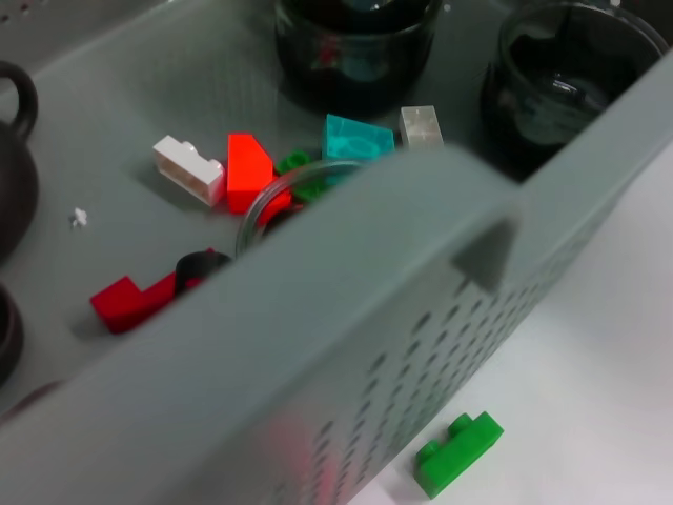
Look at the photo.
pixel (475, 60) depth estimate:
0.337 m
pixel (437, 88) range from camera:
0.325 m
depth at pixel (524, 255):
0.087 m
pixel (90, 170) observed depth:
0.285 m
